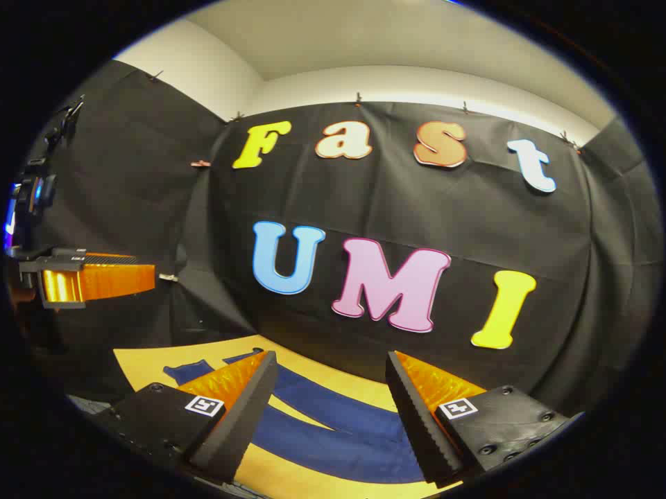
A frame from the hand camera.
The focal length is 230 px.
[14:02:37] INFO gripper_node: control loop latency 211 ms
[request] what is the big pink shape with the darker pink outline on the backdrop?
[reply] a letter m
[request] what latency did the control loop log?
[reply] 211 ms
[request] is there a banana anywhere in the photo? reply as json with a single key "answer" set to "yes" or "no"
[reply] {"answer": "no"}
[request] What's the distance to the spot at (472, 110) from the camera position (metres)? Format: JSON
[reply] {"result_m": 0.581}
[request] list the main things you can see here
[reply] colourful letters, black cloth backdrop, gripper jaws, dark blue fabric, yellow surface
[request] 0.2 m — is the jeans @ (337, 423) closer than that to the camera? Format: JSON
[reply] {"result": false}
